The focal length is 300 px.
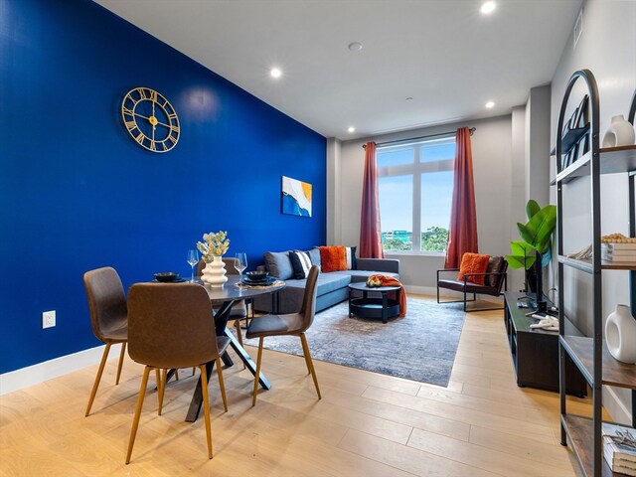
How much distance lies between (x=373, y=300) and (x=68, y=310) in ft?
11.0

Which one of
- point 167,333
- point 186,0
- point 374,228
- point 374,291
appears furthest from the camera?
point 374,228

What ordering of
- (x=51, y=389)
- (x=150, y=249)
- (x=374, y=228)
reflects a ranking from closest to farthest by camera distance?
(x=51, y=389), (x=150, y=249), (x=374, y=228)

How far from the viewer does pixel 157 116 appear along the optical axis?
312 centimetres

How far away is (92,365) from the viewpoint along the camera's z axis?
2590mm

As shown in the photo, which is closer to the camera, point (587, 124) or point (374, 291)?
point (587, 124)

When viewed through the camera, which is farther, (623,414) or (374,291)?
(374,291)

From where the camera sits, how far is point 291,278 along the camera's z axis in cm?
465

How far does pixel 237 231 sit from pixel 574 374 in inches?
145

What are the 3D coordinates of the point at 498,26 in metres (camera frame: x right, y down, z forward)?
(1.72, -2.03, 2.91)

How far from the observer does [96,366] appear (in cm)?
258

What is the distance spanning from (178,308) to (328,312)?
3.07 metres

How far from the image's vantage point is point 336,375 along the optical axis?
2.41m

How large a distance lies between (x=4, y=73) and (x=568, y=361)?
4394 millimetres

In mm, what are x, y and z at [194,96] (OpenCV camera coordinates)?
(-1426, -1632, 3514)

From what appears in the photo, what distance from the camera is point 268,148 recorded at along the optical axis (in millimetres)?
4766

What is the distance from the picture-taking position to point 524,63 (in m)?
3.54

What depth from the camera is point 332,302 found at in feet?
15.0

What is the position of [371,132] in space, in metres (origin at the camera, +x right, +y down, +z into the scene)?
(1.05, -2.09, 6.02)

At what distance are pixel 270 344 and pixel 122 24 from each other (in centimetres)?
335

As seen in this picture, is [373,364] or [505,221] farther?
[505,221]

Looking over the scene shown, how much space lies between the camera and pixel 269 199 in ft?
15.8

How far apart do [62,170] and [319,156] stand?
450 centimetres
